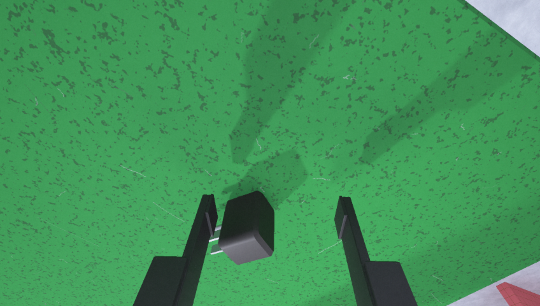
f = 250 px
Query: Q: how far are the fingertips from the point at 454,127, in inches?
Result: 4.4
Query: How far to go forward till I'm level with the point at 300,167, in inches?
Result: 1.0
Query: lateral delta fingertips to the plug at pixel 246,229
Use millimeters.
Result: left by 17
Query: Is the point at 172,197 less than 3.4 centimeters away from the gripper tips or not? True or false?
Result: False
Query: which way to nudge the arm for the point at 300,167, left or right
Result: right
